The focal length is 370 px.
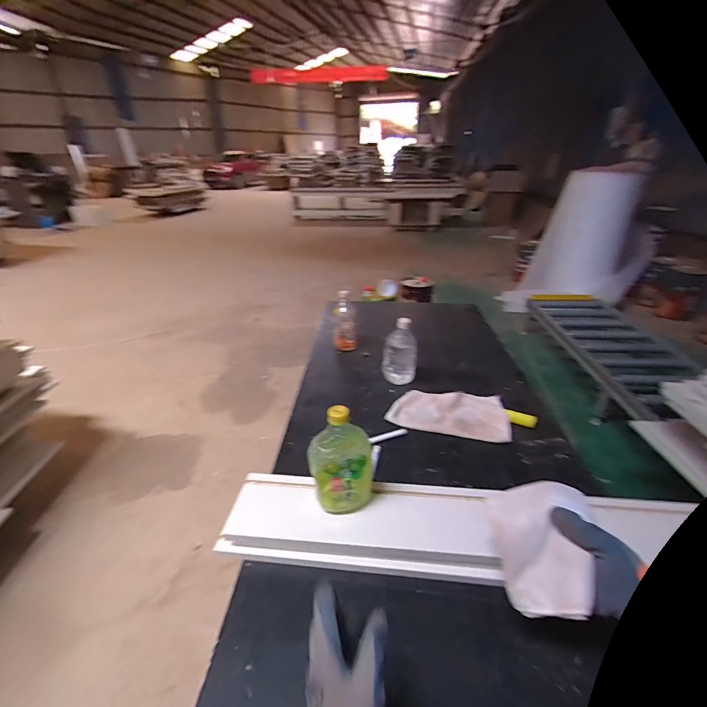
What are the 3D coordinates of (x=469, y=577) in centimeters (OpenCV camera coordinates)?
(18.1, 34.8, 57.1)

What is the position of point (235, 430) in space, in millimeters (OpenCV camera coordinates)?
(-661, 435, 2064)

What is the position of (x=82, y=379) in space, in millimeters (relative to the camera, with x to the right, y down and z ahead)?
(-1603, 151, 2171)

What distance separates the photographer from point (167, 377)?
2.495m

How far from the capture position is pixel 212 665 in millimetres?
481

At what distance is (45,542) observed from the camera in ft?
5.040

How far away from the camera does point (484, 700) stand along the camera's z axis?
45.1cm

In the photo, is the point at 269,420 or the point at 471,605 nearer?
the point at 471,605

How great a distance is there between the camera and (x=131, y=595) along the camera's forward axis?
1.272 metres

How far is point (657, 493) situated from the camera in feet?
5.684

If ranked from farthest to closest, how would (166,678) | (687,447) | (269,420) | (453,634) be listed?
(269,420)
(687,447)
(166,678)
(453,634)

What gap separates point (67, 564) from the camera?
140.5 cm

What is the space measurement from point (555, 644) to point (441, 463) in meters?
0.355

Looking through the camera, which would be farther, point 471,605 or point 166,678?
point 166,678

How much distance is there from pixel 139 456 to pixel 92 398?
58.7 centimetres

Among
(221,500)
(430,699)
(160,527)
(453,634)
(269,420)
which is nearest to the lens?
(430,699)

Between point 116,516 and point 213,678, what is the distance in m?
1.409

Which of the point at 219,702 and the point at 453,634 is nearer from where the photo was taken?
the point at 219,702

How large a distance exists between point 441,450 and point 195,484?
1365mm

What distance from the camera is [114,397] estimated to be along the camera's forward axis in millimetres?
2260

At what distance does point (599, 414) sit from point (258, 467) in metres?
2.163

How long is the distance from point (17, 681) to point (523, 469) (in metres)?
1.573

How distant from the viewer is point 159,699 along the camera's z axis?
1064 millimetres
